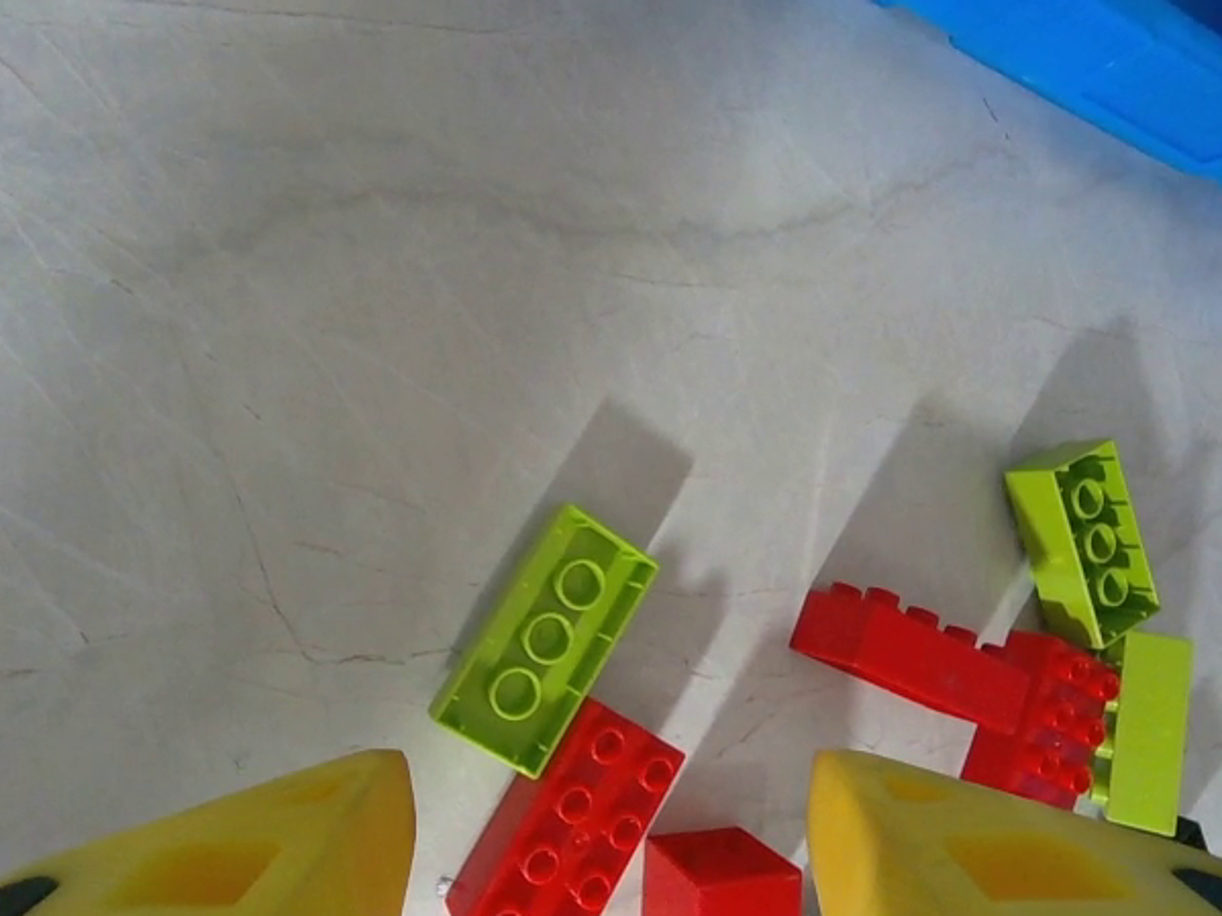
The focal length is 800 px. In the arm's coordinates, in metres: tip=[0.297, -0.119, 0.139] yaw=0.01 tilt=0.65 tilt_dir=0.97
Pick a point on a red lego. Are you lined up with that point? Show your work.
Red lego: at (543, 868)
Where the gripper would land, going straight down: (415, 658)
Gap right in the image: about 0.027 m
Gap up in the image: about -0.050 m
Image right, in the arm's axes = (cos(yaw), sin(yaw)) = (cos(0.01), sin(0.01)) = (1.000, 0.010)
Image up, in the arm's axes = (-sin(yaw), cos(yaw)) = (-0.010, 1.000)
Move = gap right * image right + gap up * image up = 0.027 * (1.000, 0.010) + (-0.050) * (-0.010, 1.000) = (0.028, -0.050) m
New position = tip + move = (0.297, -0.119) + (0.028, -0.050) = (0.325, -0.169) m
Distance to move = sqrt(0.028^2 + (-0.050)^2) = 0.057 m
Lined up (within 0.02 m)? 0.057 >= 0.02, so no
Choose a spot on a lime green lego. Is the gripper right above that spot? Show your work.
Lime green lego: at (517, 688)
Where the gripper would land, going straight down: (415, 658)
Gap right in the image: about 0.023 m
Gap up in the image: about -0.007 m
Image right, in the arm's axes = (cos(yaw), sin(yaw)) = (cos(0.01), sin(0.01)) = (1.000, 0.010)
Image up, in the arm's axes = (-sin(yaw), cos(yaw)) = (-0.010, 1.000)
Move = gap right * image right + gap up * image up = 0.023 * (1.000, 0.010) + (-0.007) * (-0.010, 1.000) = (0.023, -0.007) m
New position = tip + move = (0.297, -0.119) + (0.023, -0.007) = (0.320, -0.126) m
Distance to move = sqrt(0.023^2 + (-0.007)^2) = 0.024 m
Lined up (within 0.02 m)? 0.024 >= 0.02, so no
